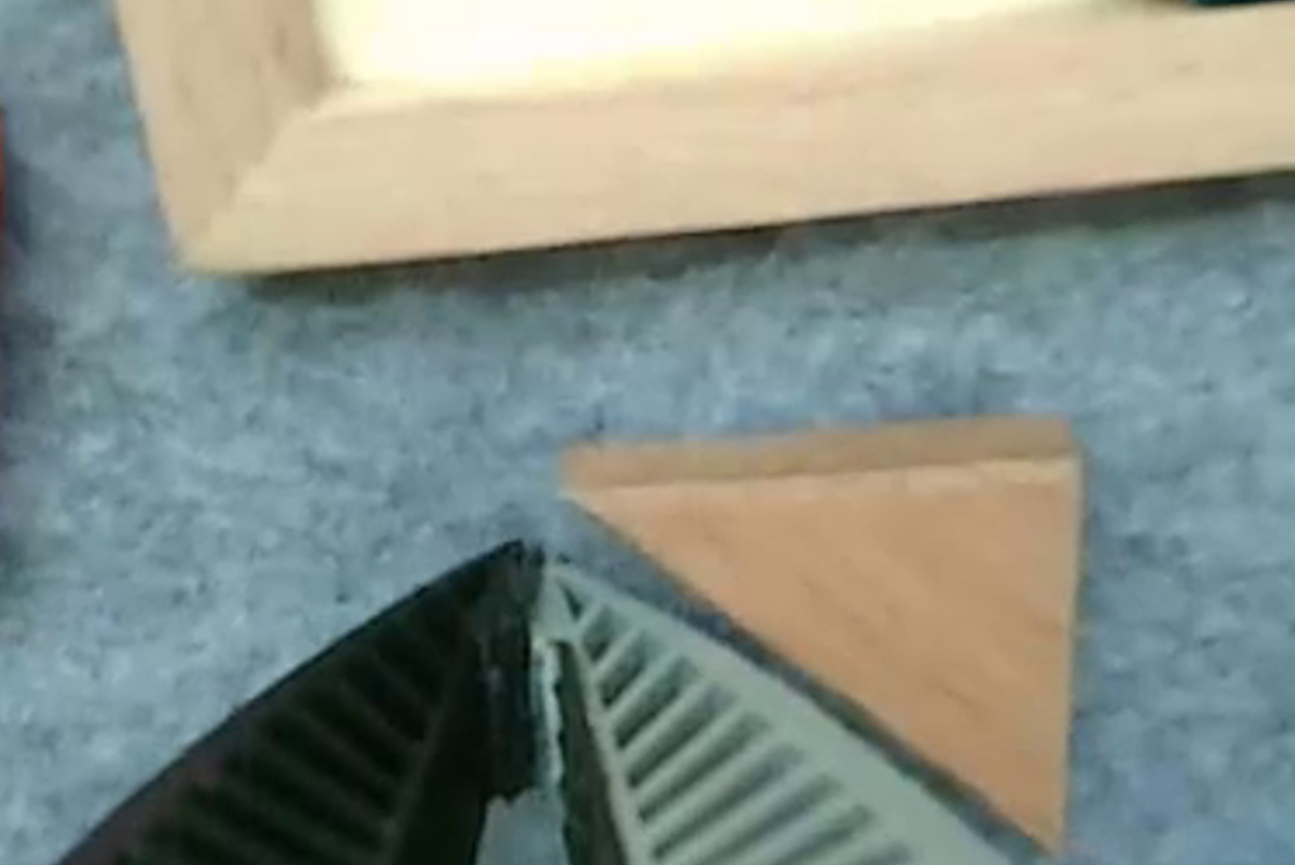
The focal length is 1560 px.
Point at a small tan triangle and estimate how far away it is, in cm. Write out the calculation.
Location: (883, 574)
Edge pixels: (799, 669), (981, 419)
Apparent size = √((981 − 799)² + (669 − 419)²) = 309 px
Real size ≈ 2.2 cm
Distance from the camera = focal length × real size / apparent size = 1560 × 2.2 / 309 = 11.1 cm
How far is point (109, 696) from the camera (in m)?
0.120
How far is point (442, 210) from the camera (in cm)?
10.0
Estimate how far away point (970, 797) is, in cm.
12.2
